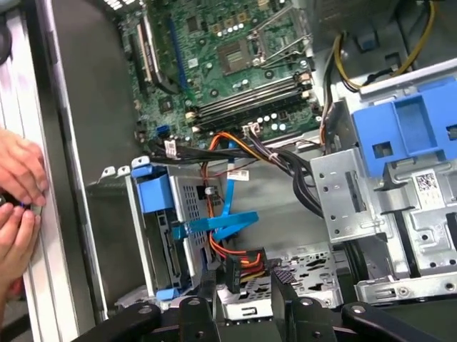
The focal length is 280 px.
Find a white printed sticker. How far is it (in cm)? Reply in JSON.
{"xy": [235, 174], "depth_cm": 32.2}
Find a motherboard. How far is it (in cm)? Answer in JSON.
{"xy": [218, 65], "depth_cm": 38.0}
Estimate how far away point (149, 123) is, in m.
0.405
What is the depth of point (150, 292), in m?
0.243
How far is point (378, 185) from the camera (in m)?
0.190
